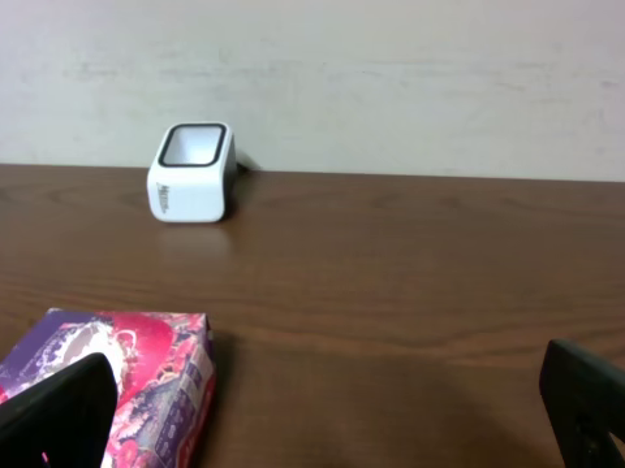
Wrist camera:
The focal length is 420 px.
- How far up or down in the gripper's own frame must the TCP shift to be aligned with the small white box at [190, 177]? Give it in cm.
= down: 6.7
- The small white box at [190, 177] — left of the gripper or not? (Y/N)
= Y
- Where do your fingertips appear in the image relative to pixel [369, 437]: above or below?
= above
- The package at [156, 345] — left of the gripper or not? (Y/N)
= Y
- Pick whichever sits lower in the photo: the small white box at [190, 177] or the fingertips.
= the fingertips
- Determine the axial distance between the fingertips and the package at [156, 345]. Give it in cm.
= 12.8
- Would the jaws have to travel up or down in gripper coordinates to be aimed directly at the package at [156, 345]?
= down
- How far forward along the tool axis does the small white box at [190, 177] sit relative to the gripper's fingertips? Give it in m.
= 0.376
